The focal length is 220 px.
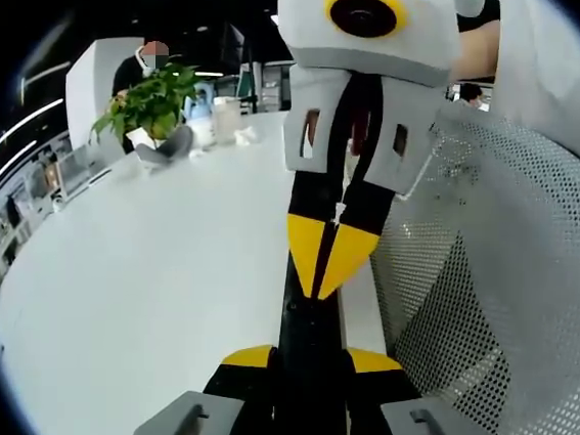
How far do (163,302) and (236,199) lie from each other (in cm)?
17.5

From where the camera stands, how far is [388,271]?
0.181 meters

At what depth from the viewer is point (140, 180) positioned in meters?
0.452

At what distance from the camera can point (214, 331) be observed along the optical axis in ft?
0.437

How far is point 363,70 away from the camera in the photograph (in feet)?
0.279

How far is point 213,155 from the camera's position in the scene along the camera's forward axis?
0.512 metres

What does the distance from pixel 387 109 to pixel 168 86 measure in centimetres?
61.6

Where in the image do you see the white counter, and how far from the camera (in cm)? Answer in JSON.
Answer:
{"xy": [149, 285], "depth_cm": 17.1}

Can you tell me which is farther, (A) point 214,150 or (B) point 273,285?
(A) point 214,150

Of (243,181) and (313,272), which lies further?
(243,181)

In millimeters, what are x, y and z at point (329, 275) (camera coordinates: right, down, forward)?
(20, 30, 107)

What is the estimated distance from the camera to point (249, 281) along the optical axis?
0.562 feet

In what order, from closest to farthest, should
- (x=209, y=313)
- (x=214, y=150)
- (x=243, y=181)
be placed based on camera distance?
(x=209, y=313)
(x=243, y=181)
(x=214, y=150)

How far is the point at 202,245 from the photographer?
0.216 metres

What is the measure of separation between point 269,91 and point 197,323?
7.159 meters

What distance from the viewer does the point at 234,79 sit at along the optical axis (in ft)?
16.925

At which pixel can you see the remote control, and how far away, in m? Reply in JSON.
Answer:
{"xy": [310, 371], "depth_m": 0.085}

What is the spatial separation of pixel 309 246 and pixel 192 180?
34.7 centimetres

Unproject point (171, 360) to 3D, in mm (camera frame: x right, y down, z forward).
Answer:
(-88, 95, 111)
